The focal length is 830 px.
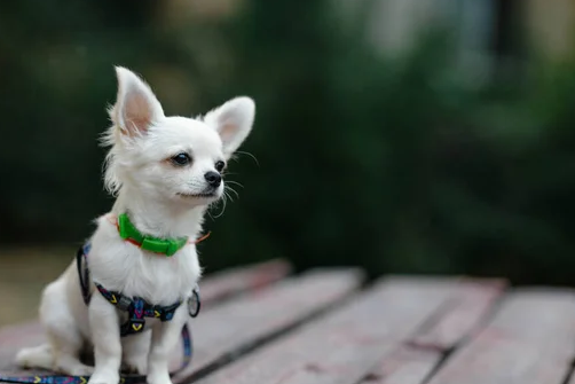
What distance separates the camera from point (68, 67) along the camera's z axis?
21.2 feet

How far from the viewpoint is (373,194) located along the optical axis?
19.6ft

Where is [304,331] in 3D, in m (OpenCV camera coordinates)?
(0.06, 0.54, 3.19)

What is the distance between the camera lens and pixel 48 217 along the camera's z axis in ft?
21.5

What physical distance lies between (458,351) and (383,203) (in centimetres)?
313

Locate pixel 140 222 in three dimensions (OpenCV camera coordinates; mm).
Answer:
(-389, 82, 2197)

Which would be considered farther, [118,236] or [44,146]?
[44,146]

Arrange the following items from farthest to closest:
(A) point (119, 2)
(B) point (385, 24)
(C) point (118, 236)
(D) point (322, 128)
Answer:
(B) point (385, 24) > (A) point (119, 2) > (D) point (322, 128) > (C) point (118, 236)

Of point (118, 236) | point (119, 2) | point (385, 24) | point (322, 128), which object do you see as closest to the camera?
point (118, 236)

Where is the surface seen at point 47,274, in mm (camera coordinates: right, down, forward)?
(-1912, 657, 6638)

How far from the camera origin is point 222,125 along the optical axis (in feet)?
7.77

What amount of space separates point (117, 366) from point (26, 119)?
15.3 feet

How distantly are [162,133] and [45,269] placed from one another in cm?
490

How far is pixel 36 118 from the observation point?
647cm

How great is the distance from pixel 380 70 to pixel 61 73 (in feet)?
8.11

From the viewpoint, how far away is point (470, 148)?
6482 mm

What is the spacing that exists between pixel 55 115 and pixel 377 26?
344 centimetres

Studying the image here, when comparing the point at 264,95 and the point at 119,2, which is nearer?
the point at 264,95

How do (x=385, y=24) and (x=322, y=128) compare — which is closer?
(x=322, y=128)

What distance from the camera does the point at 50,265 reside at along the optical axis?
6807 mm

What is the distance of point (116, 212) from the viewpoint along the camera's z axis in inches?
88.9

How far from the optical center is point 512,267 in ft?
20.3

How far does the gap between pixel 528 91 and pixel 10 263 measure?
4.63 m
